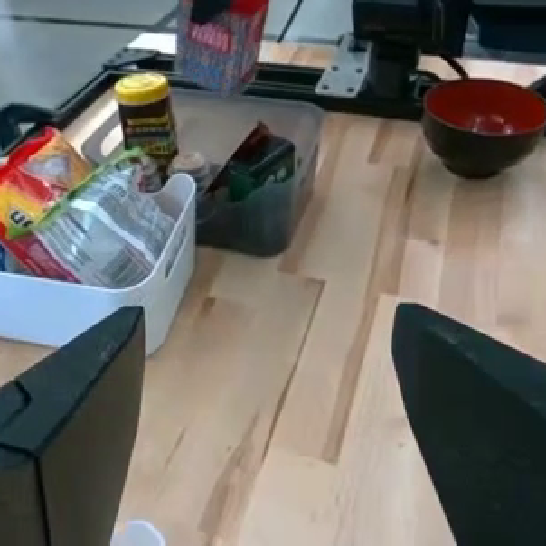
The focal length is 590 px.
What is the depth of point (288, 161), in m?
0.48
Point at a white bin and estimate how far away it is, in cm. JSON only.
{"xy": [58, 264], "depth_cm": 38.3}
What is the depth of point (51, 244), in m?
0.38
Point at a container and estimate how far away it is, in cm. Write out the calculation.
Pixel: (225, 42)
Opposite edges: (178, 31), (260, 41)
Size in the image = √((260 - 178)² + (41 - 31)²) = 83 px
Actual size ≈ 6.7 cm
Depth = focal length × actual size / size in the image = 590 × 6.7 / 83 = 47.6 cm
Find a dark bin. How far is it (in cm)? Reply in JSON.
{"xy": [255, 183], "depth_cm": 46.8}
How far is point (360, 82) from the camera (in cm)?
71.0
